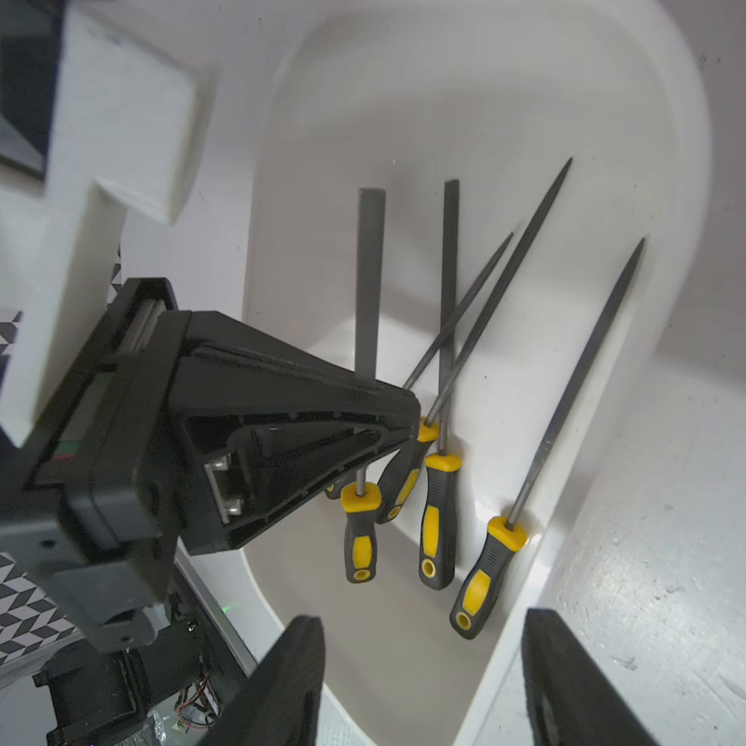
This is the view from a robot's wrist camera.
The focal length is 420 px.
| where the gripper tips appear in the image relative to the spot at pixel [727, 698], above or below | Above. |
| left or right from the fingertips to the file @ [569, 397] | Right. |
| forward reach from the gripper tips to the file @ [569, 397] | 8.2 centimetres. |
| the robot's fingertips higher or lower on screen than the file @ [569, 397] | Lower. |
